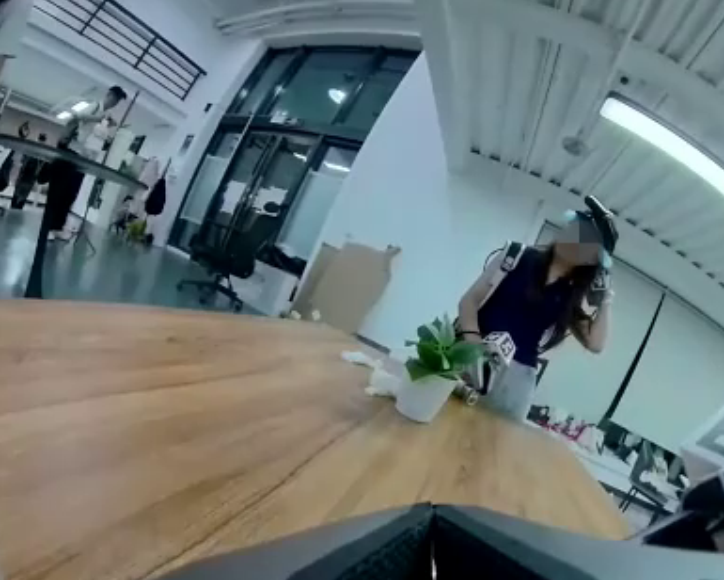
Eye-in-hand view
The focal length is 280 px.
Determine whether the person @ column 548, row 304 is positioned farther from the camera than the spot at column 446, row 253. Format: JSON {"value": false}
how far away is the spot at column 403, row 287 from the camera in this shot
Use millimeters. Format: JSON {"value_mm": 3199}
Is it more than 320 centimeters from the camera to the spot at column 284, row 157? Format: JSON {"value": true}
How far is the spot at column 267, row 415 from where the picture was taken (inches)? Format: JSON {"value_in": 13}
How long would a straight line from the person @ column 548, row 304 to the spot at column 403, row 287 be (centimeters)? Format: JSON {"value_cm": 240}
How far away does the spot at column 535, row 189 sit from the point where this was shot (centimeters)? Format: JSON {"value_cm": 285}
